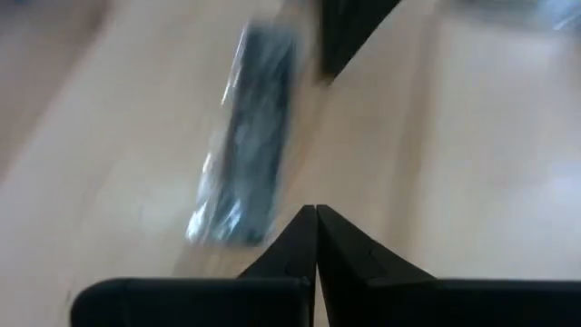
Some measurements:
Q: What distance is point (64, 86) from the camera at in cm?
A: 14.9
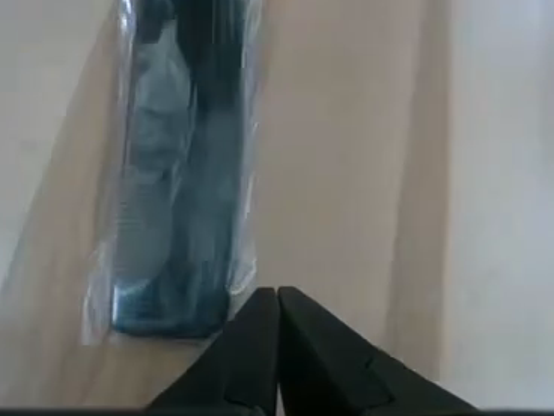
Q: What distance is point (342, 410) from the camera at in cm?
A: 6.2
